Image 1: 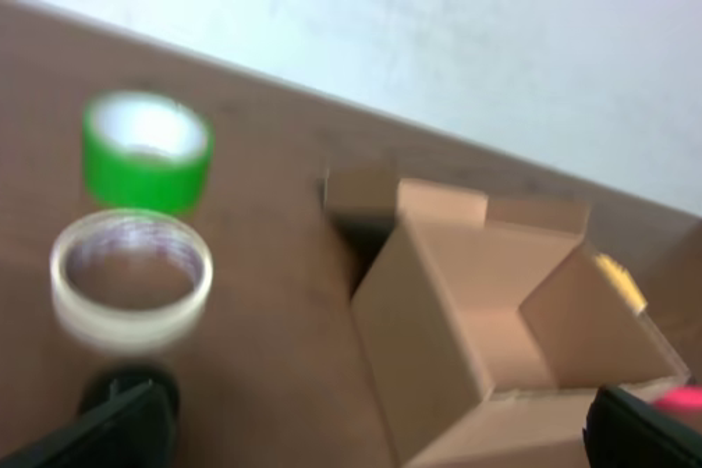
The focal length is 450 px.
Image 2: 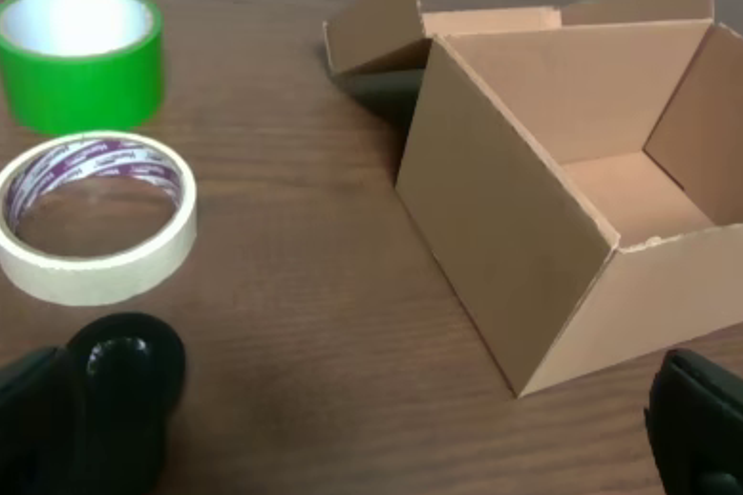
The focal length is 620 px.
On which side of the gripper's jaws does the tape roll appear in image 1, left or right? left
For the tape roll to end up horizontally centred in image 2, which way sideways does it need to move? right
